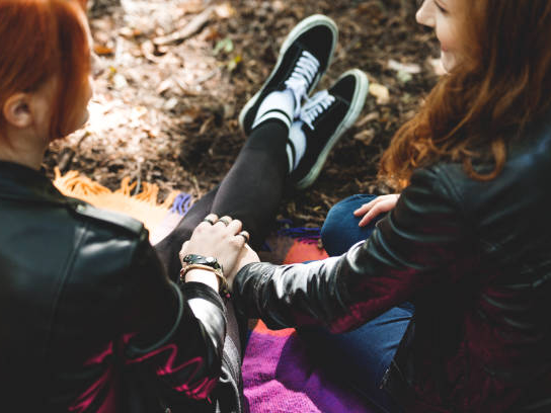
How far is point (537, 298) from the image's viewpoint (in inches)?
39.3

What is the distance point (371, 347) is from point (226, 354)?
497mm

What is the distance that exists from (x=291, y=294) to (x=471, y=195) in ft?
2.00

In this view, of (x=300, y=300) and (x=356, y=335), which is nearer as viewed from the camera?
(x=300, y=300)

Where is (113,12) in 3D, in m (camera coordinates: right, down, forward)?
(-1.18, -1.41, 3.35)

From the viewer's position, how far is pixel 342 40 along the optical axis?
326 centimetres

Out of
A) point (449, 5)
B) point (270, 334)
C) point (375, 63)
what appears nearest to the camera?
point (449, 5)

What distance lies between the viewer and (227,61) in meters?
3.17

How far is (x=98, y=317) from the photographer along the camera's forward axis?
86 centimetres

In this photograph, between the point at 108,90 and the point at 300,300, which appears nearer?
the point at 300,300

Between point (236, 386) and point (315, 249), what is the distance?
105 cm

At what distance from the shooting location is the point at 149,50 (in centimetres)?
316

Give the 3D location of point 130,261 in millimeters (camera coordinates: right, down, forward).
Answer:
(-273, 104, 861)

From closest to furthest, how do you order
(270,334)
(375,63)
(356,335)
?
(356,335) < (270,334) < (375,63)

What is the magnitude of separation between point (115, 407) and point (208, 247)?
2.12 feet

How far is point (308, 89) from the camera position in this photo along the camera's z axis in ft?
9.21

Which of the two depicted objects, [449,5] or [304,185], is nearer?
[449,5]

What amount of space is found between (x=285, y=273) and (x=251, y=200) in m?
0.61

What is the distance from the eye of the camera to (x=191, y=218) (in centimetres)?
207

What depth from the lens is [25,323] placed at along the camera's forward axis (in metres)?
0.82

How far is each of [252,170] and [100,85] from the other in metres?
1.48

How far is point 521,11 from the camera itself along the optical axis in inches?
34.4

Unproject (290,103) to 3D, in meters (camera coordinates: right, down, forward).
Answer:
(0.08, -0.57, 2.54)
